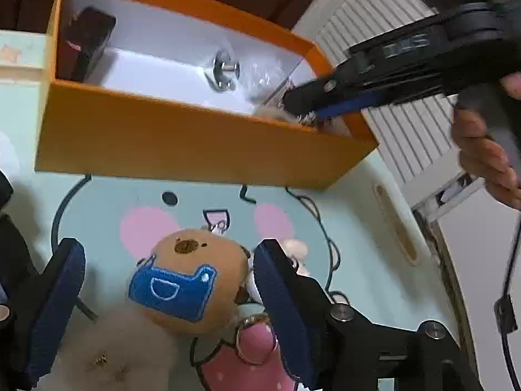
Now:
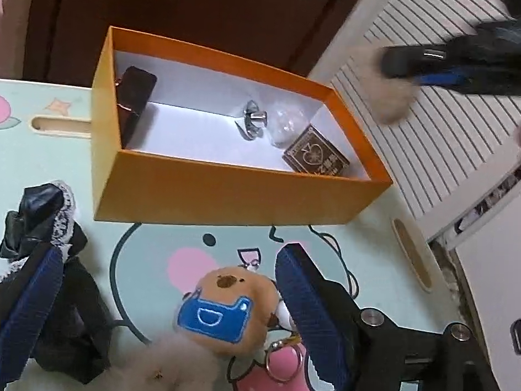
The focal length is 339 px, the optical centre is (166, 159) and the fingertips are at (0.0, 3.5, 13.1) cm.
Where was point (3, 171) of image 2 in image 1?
out of view
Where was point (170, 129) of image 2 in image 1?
[130, 76]
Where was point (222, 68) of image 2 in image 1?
[191, 12]
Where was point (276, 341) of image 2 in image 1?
[247, 317]
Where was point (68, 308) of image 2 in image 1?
out of view
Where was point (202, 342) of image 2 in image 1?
[156, 319]
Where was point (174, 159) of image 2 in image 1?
[126, 96]
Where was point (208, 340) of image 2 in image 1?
[164, 317]
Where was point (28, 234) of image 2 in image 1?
out of view
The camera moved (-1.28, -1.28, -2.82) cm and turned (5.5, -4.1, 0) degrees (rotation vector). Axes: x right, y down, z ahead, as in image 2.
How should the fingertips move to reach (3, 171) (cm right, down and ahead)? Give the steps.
In image 1: out of view, so can't triangulate
Estimated depth ≈ 20.7 cm
Right of the camera ≈ -10.9 cm
Down from the camera ≈ 0.8 cm
From the fingertips = (right, down, depth) - fingertips = (-10.9, 0.8, 20.7) - (0.0, 3.5, 13.1) = (-10.9, -2.7, 7.6) cm
Between the fingers? no
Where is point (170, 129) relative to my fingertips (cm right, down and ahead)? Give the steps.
In image 1: (130, 76)
Lens distortion: too large to triangulate
Estimated depth ≈ 28.9 cm
Right of the camera = (x - centre x) × depth / focal length = (170 - 166) × 28.9 / 339 = 0.3 cm
Down from the camera = (y - centre y) × depth / focal length = (129 - 159) × 28.9 / 339 = -2.6 cm
From the fingertips = (right, down, depth) - fingertips = (0.3, -2.6, 28.9) - (0.0, 3.5, 13.1) = (0.3, -6.1, 15.8) cm
Between the fingers? no
